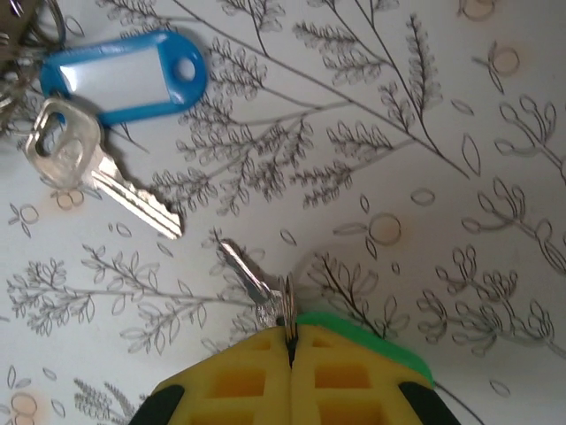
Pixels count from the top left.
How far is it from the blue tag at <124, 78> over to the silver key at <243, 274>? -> around 67 millimeters
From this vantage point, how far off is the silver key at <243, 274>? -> around 103 millimeters
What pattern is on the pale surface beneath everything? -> Line-drawn leafy branches and berries
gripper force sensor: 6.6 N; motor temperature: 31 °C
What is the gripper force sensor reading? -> The gripper force sensor reads 6.6 N.
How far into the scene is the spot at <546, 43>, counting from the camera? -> around 90 millimeters
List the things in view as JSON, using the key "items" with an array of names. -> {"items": ["keys", "key tag", "gripper jaws", "patterned surface"]}
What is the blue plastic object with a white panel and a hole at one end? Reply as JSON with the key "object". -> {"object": "key tag"}
